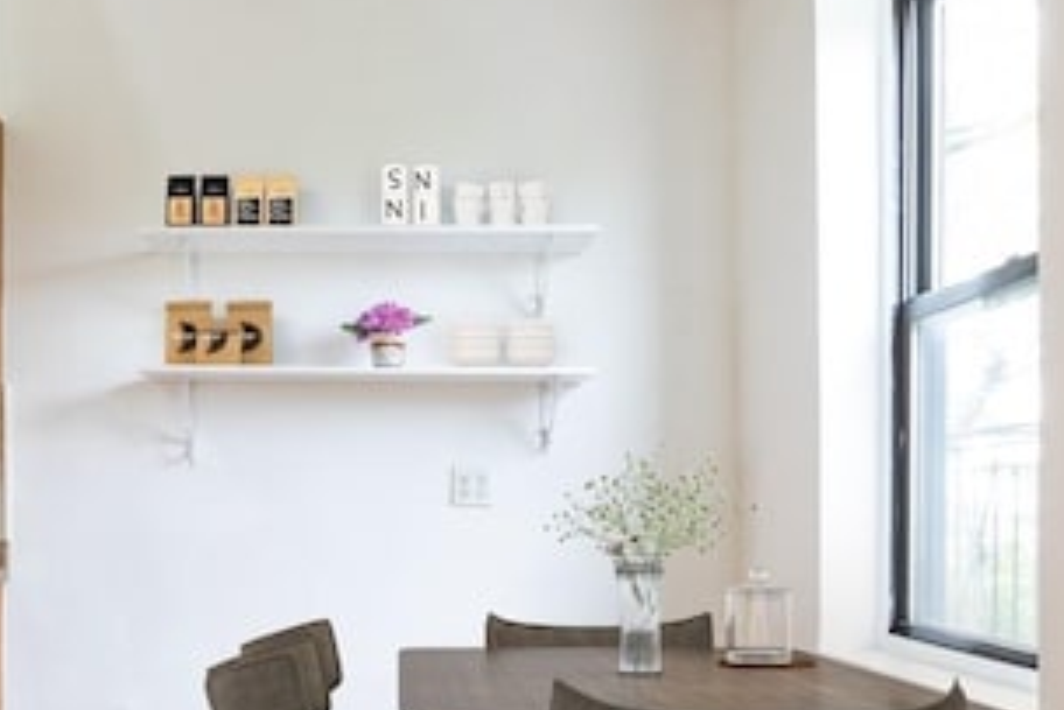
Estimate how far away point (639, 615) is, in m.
2.557
